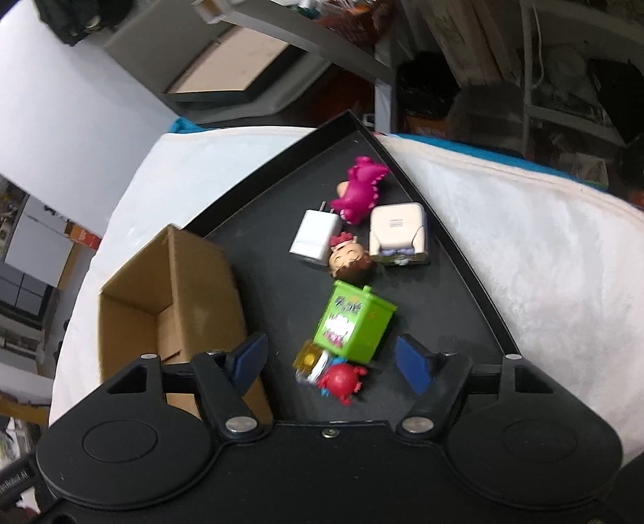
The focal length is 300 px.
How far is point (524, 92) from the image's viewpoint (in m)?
0.404

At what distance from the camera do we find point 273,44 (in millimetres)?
555

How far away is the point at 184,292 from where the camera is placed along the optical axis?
0.698 ft

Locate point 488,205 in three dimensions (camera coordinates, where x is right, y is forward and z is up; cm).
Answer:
(13.0, 21.8, 4.9)

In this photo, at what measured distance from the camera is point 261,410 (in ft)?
0.683

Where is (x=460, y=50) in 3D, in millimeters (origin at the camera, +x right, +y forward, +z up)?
(228, 388, 376)

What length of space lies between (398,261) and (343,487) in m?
0.192

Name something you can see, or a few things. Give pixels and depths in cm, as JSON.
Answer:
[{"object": "white charger", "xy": [316, 238], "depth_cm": 26.1}, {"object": "cream cube", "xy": [397, 234], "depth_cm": 20.7}, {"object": "green toy bin", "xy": [354, 321], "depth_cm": 19.4}, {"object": "magenta dinosaur", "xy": [360, 190], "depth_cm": 24.7}]

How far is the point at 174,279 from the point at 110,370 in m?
0.143

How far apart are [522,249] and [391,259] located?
10.6 cm

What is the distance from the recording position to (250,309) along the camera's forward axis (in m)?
0.289

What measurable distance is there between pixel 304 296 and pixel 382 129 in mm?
492

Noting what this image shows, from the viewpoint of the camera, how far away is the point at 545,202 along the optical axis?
193mm

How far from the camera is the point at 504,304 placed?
0.192 meters

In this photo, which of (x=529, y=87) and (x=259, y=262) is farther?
(x=529, y=87)

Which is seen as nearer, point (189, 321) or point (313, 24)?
point (189, 321)

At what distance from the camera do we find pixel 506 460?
0.040 metres

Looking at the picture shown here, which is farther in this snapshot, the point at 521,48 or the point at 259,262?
the point at 521,48
